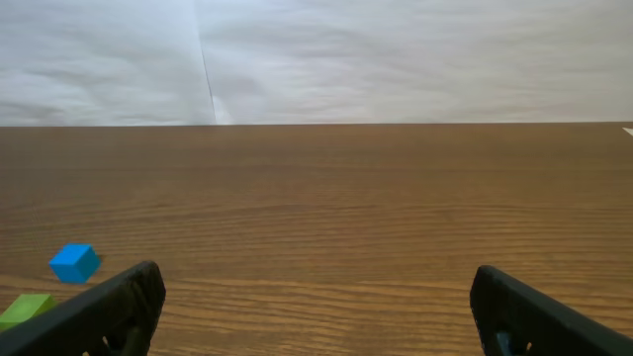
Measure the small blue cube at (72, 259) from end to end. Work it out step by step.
Actual span ≈ 3.8 cm
Opposite edges: (62, 249), (89, 276)
Span in pixels = √((89 − 62)² + (276 − 249)²) = 38 px
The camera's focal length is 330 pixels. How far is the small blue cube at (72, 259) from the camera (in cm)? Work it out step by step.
Depth = focal length × actual span ÷ span in pixels = 330 × 3.8 ÷ 38 = 33.0 cm
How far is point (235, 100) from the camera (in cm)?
62.1
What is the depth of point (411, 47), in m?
0.551
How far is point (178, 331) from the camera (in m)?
0.270
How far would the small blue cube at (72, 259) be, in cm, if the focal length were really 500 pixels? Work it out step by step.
Depth = focal length × actual span ÷ span in pixels = 500 × 3.8 ÷ 38 = 50.0 cm
